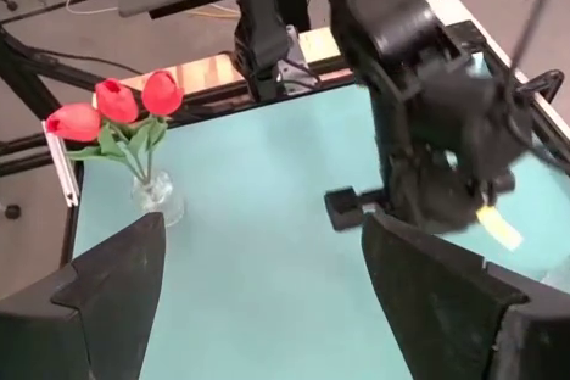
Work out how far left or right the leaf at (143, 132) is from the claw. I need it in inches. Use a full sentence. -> To line the gripper up with the leaf at (143, 132), it needs to move 4.1 inches left.
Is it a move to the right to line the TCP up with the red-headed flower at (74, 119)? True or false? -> False.
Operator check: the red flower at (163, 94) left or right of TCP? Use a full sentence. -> To reach the red flower at (163, 94), the hand has to go left.
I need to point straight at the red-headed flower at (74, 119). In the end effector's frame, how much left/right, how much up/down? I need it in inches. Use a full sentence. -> To center the red-headed flower at (74, 119) on the tool axis, the gripper moves 5.8 inches left and 1.1 inches down.
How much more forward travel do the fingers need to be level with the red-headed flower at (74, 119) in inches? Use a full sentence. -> Depth-wise, along the approach, the red-headed flower at (74, 119) lies in front of the fingers by 9.0 inches.
